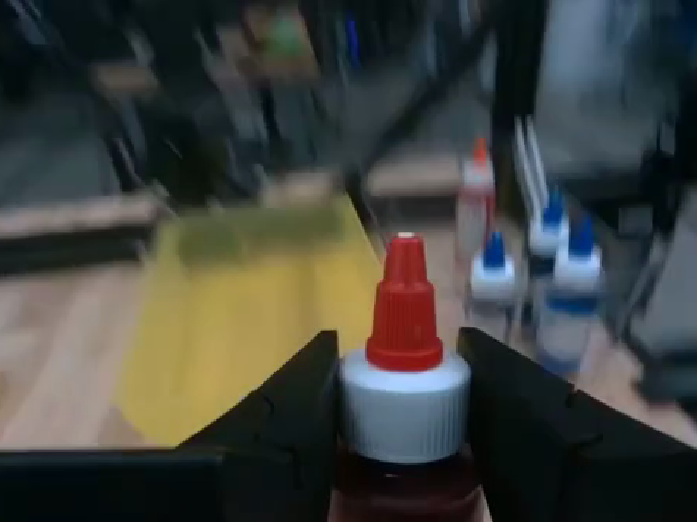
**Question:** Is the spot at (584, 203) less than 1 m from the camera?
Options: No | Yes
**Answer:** Yes

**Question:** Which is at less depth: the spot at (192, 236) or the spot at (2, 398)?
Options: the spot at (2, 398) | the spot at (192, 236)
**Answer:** the spot at (2, 398)

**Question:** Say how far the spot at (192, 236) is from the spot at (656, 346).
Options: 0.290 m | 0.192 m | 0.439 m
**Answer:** 0.439 m

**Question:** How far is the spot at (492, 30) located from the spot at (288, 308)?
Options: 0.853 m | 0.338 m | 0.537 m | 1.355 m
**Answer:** 0.338 m

